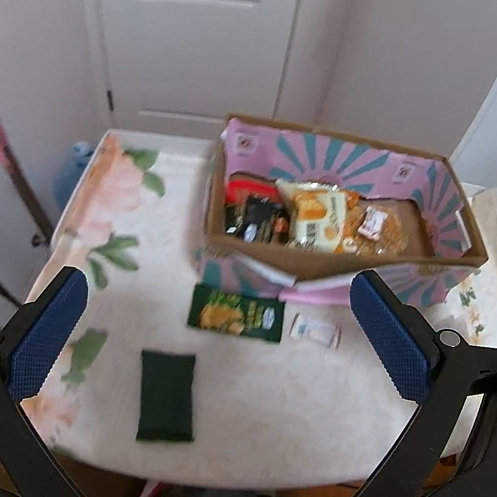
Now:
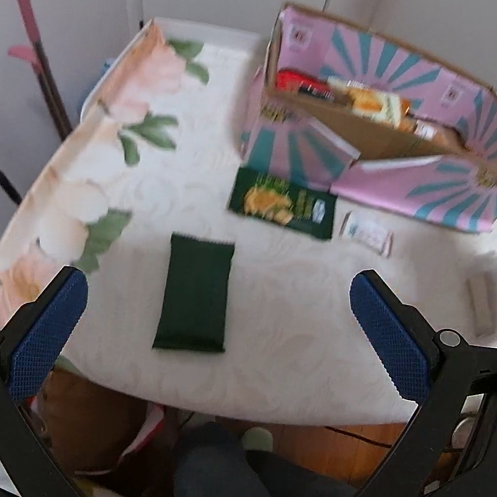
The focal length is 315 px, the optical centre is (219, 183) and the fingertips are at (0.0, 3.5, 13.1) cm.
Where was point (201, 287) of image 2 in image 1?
[171, 391]
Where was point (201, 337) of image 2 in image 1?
[174, 431]
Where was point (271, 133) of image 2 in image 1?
[216, 264]
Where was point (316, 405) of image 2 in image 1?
[275, 474]
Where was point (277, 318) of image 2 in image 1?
[236, 411]
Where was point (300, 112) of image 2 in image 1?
[236, 252]
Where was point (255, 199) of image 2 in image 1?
[210, 315]
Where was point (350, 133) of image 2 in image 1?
[285, 263]
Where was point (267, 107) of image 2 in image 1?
[208, 247]
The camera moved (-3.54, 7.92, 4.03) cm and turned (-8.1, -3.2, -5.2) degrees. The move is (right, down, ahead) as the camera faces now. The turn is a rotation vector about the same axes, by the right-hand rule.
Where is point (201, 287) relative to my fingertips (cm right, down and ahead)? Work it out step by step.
Match in image 1: (171, 391)
Lens distortion: too large to triangulate
Depth by eye: about 24.7 cm
Right of the camera: about -1.5 cm
Down from the camera: about 8.4 cm
From the fingertips = (right, down, depth) - fingertips = (-1.5, 8.4, 24.7) - (0.0, 3.5, 13.1) = (-1.5, 4.9, 11.6) cm
Is that point where the fingertips would close? no
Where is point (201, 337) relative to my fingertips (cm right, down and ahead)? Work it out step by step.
Match in image 1: (174, 431)
Lens distortion: too large to triangulate
Depth by eye: about 22.2 cm
Right of the camera: about -1.4 cm
Down from the camera: about 11.9 cm
From the fingertips = (right, down, depth) - fingertips = (-1.4, 11.9, 22.2) - (0.0, 3.5, 13.1) = (-1.4, 8.4, 9.1) cm
Is that point where the fingertips would close? no
